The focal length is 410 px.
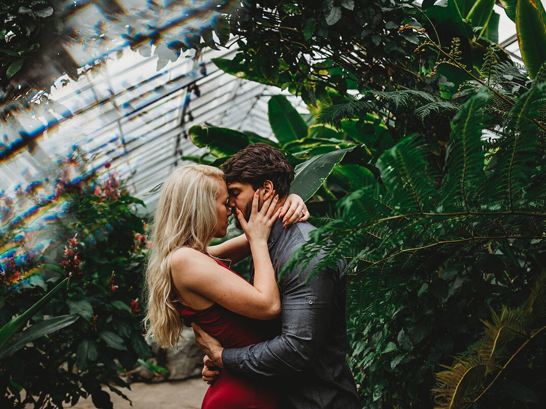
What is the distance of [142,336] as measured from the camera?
2972 millimetres

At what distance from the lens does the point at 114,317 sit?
278cm

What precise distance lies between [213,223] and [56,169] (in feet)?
6.46

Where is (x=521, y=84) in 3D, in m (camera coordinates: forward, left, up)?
(1.54, -0.92, 0.45)

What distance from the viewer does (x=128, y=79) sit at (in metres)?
5.68

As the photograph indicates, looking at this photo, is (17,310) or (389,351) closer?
(389,351)

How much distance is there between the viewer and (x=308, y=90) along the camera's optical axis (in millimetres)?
2416

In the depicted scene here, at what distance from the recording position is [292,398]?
4.09 ft

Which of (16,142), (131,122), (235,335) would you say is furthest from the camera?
(131,122)

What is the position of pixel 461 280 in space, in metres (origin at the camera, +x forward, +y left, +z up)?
(1.54, -0.71, -0.29)

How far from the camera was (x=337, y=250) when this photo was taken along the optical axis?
3.07 ft

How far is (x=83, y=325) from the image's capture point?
8.51 ft

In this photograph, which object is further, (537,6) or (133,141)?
(133,141)

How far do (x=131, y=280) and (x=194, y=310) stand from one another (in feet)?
6.47

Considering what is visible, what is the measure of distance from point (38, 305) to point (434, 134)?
6.51 ft

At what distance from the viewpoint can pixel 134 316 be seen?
2.92 meters

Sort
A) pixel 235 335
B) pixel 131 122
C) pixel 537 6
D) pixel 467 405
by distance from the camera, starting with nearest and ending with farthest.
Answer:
1. pixel 467 405
2. pixel 235 335
3. pixel 537 6
4. pixel 131 122

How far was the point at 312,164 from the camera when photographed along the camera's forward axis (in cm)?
210

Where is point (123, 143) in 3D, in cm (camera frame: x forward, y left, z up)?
(702, 262, 107)

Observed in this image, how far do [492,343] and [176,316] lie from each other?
0.99 meters

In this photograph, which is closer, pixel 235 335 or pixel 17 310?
pixel 235 335

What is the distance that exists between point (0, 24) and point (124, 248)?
184cm

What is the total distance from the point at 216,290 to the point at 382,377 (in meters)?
1.12
